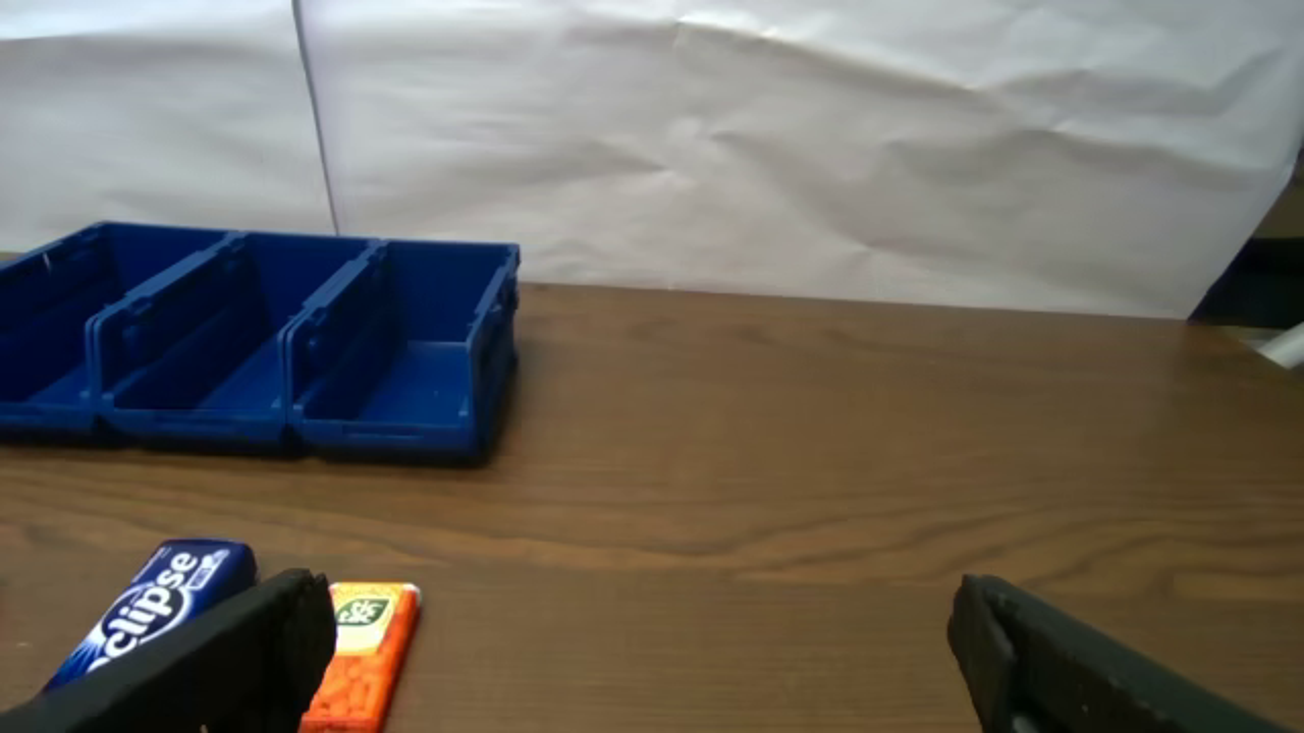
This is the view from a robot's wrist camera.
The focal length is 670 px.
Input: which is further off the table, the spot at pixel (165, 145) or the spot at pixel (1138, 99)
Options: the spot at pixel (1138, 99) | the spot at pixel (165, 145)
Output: the spot at pixel (1138, 99)
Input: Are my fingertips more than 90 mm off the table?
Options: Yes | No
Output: Yes
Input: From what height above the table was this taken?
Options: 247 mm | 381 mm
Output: 247 mm
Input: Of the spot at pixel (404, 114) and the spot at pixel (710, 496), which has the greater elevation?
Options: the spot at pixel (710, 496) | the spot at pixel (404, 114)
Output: the spot at pixel (404, 114)
